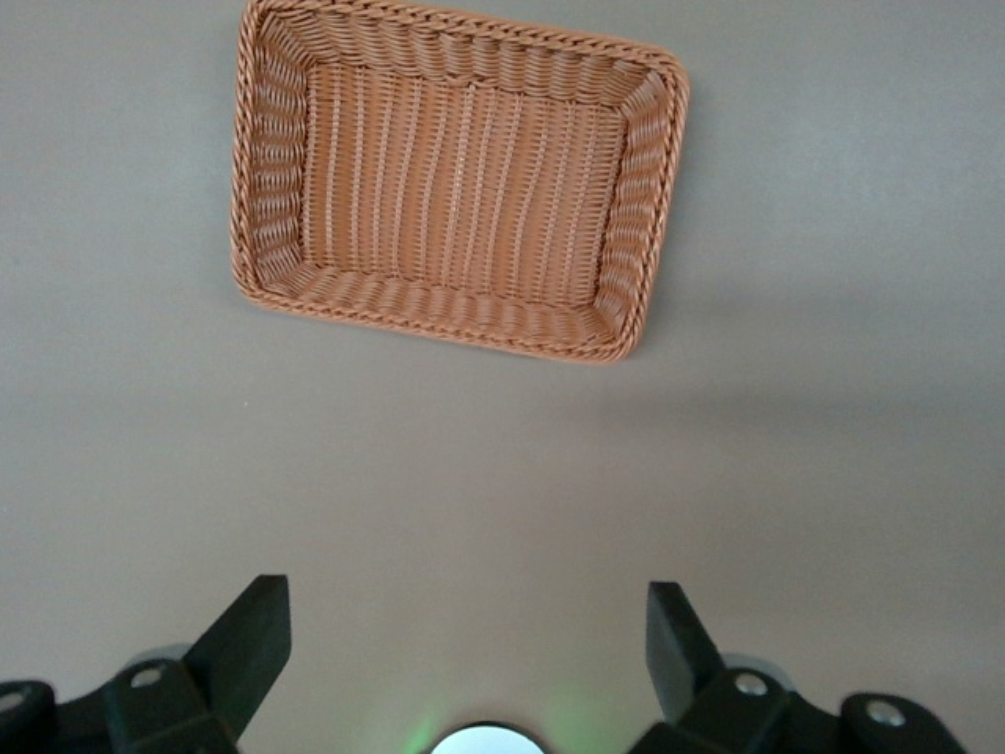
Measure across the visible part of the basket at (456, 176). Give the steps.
Real size ≈ 34.1 cm
Edge pixels: (236, 139), (667, 212)
Apparent size = √((667 - 236)² + (212 - 139)²) = 437 px
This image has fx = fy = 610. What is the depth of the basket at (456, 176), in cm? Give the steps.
Distance = focal length · real size / apparent size = 610 · 34.1 / 437 = 47.6 cm
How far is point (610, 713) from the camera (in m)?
0.647
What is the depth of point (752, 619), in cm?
61.6
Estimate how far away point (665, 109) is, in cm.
45.7
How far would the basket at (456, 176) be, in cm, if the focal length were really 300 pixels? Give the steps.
Distance = focal length · real size / apparent size = 300 · 34.1 / 437 = 23.4 cm
